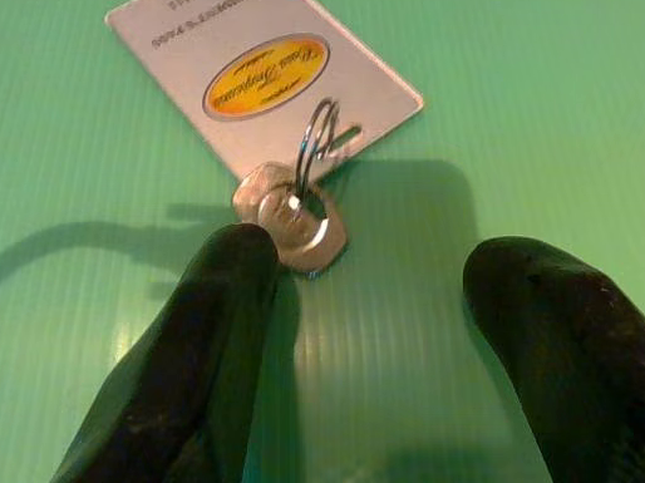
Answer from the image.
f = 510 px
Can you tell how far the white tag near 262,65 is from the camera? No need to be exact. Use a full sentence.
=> Looking through the camera, the white tag near 262,65 is about 14 cm away.
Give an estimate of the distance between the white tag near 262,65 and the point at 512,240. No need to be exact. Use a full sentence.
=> In the real scene, the white tag near 262,65 and the point at 512,240 are separated by 8 cm, point to point.
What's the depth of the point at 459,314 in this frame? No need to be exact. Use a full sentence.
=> The point at 459,314 lies at roughly 11 cm from the camera.
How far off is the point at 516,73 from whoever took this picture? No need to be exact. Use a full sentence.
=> In camera coordinates, the point at 516,73 has a depth of 13 cm.
